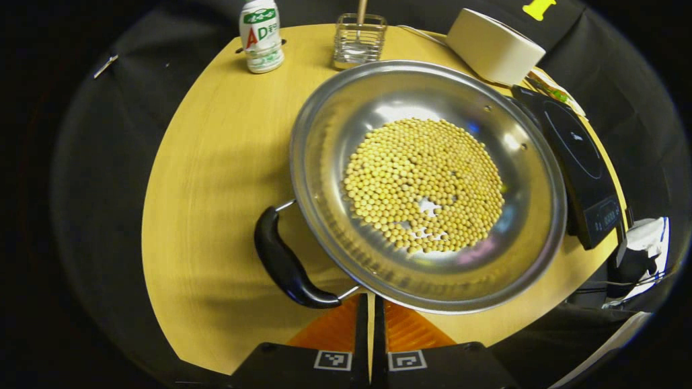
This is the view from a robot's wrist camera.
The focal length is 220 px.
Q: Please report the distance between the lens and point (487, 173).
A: Around 0.218 m
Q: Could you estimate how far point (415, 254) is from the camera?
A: Around 0.182 m
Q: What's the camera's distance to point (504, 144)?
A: Around 0.219 m
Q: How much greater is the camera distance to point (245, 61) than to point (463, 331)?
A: Around 0.151 m
